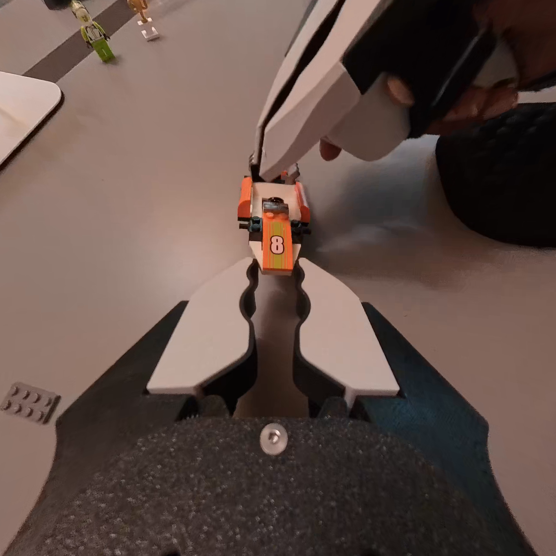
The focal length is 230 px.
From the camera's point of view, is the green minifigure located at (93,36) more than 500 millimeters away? No
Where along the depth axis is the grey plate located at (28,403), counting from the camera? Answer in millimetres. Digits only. 146
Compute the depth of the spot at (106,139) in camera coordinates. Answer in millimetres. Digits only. 226
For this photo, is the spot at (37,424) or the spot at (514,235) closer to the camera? spot at (37,424)
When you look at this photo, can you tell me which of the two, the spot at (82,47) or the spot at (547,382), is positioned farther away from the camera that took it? spot at (82,47)
